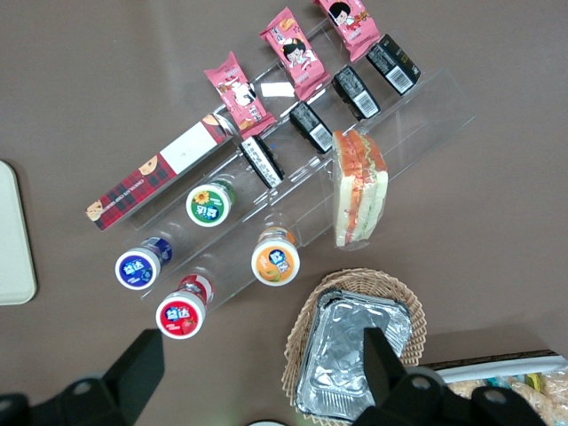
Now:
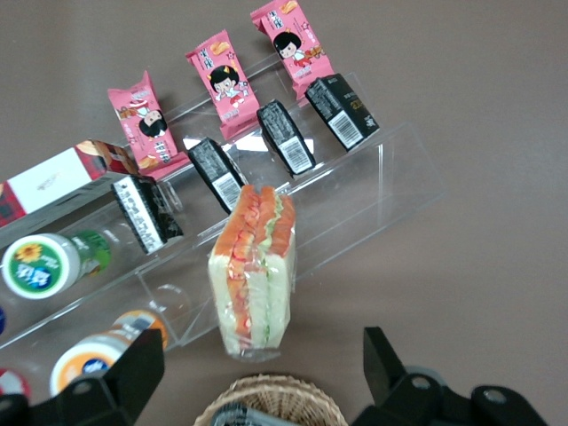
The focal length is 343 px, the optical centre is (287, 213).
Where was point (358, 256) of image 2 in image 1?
[405, 174]
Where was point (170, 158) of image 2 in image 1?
[262, 118]
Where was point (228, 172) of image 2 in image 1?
[319, 124]
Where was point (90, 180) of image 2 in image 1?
[215, 144]
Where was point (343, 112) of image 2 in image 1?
[397, 66]
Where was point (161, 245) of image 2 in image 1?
[279, 182]
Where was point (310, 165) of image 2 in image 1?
[377, 110]
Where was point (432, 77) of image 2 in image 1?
[455, 18]
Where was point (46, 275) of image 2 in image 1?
[215, 210]
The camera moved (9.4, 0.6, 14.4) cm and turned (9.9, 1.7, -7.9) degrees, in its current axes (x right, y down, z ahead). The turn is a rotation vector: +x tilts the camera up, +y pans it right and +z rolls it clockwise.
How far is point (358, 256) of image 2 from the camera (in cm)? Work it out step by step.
Match in image 1: (405, 174)
Lens distortion: small
Without the rotation = (405, 174) rotated by (-9.9, -1.7, 7.9) degrees = (394, 249)
Shift in x = 394 - 358 = 36 px
Pixels from centre = 394 - 287 = 107 px
Depth = (focal length * move right - pixels from centre * move ahead) / shift = (343 * 9.4 - 107 * 14.4) / 36 = (3224.2 - 1540.8) / 36 = 1683.4 / 36 = 46.8 cm
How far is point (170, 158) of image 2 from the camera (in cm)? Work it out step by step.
Match in image 1: (262, 118)
Lens distortion: small
Without the rotation = (262, 118) rotated by (-9.9, -1.7, 7.9) degrees = (262, 176)
Shift in x = 262 - 170 = 92 px
Pixels from centre = 262 - 287 = -25 px
Depth = (focal length * move right - pixels from centre * move ahead) / shift = (343 * 9.4 - (-25) * 14.4) / 92 = (3224.2 - (-360)) / 92 = 3584.2 / 92 = 39.0 cm
